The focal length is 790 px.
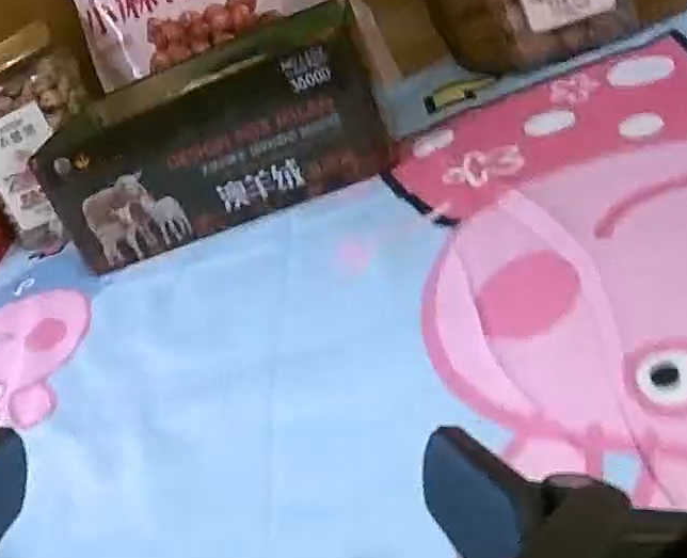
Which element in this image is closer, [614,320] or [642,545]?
[642,545]

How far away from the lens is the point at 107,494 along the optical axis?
0.29 meters

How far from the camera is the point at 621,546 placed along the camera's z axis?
84 millimetres

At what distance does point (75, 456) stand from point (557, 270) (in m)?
0.21

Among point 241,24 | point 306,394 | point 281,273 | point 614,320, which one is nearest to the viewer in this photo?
point 614,320

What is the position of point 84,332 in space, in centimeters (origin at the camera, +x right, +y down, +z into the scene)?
(-13.9, 2.9, 41.2)

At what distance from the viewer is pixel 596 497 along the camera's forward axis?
0.298 ft

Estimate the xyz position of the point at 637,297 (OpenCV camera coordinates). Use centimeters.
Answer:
(10.5, 0.7, 27.0)

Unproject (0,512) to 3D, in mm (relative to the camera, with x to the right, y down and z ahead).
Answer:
(-55, 39, 118)

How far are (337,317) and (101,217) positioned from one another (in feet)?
0.63

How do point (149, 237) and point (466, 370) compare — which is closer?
point (466, 370)

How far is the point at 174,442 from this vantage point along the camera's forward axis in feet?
1.00

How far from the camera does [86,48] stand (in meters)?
0.60

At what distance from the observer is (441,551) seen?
0.22 m

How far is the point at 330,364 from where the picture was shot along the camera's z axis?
0.31 m

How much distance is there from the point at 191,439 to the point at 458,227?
14.7 centimetres

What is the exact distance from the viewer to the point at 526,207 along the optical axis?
1.130 feet

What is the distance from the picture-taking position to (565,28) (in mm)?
454

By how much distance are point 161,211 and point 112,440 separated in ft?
0.55

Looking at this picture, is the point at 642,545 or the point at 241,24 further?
the point at 241,24

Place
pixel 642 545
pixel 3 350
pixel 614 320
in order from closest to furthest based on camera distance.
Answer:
1. pixel 642 545
2. pixel 614 320
3. pixel 3 350

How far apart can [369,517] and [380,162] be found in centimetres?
23.7

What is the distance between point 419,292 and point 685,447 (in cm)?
13.9
